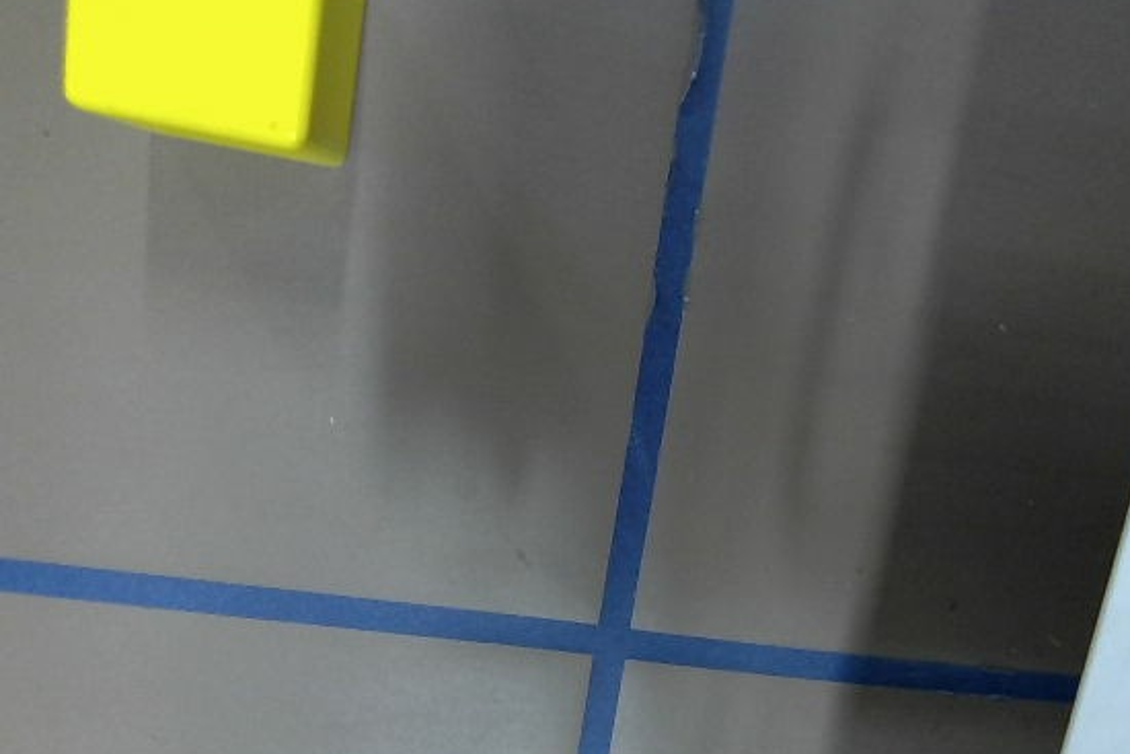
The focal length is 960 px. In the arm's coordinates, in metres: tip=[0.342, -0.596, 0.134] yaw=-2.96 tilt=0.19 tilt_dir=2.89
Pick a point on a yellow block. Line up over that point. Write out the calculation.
Yellow block: pixel (249, 70)
Spot straight below the gripper: (644, 484)
Offset right in the picture: about -0.085 m
Offset up in the picture: about 0.110 m
Picture right, in the arm's axes = (cos(yaw), sin(yaw)) = (cos(-2.96), sin(-2.96)) = (-0.984, -0.181)
Picture up, in the arm's axes = (-sin(yaw), cos(yaw)) = (0.181, -0.984)
Move = offset right * picture right + offset up * picture up = -0.085 * (-0.984, -0.181) + 0.110 * (0.181, -0.984) = (0.104, -0.093) m
Target = tip + move = (0.342, -0.596) + (0.104, -0.093) = (0.446, -0.689) m
Distance to move = sqrt(0.104^2 + (-0.093)^2) = 0.140 m
Lined up before the move (within 0.02 m)? 0.140 >= 0.02, so no
